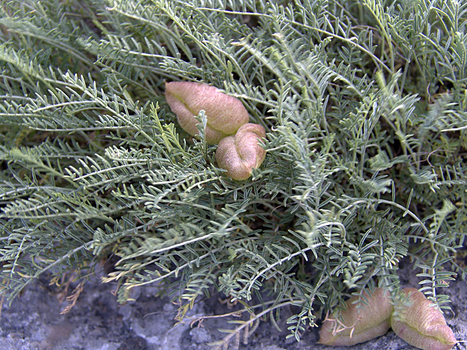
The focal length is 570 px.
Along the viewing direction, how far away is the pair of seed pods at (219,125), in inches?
9.2 in.

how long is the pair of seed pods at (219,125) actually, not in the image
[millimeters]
50 mm.

